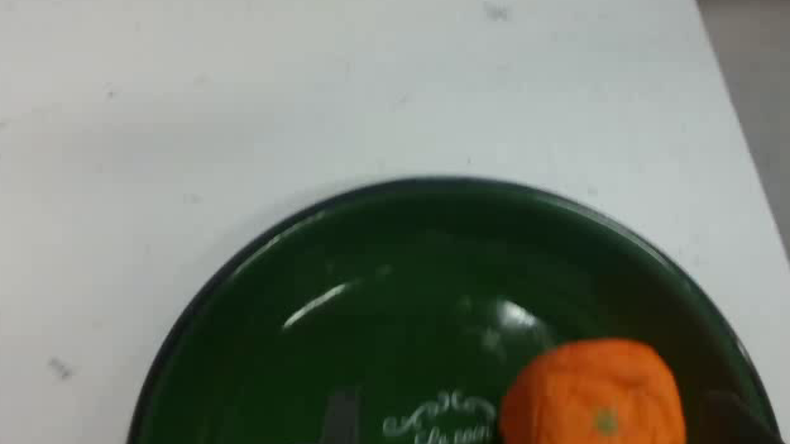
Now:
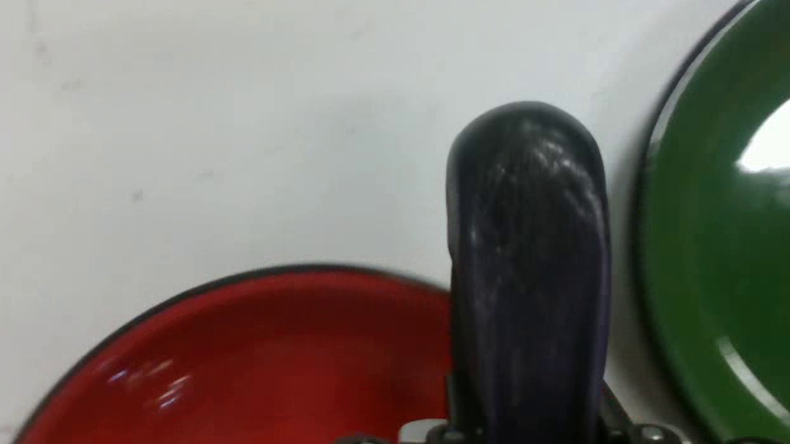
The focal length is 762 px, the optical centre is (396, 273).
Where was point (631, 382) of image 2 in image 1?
out of view
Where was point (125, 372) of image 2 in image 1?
out of view
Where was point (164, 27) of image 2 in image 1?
out of view
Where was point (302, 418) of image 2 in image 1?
out of view
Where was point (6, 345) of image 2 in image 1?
out of view
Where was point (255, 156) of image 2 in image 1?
out of view
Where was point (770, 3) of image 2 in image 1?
[286, 242]
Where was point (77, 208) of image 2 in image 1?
out of view
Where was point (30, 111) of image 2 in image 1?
out of view
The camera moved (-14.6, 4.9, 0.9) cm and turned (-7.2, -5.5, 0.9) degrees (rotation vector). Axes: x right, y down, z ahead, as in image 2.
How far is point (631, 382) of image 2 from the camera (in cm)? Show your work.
Same point in image 1: out of view, so can't triangulate
Depth by eye ≈ 28.5 cm
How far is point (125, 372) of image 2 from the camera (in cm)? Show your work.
Same point in image 1: out of view, so can't triangulate
Depth by eye ≈ 27.6 cm
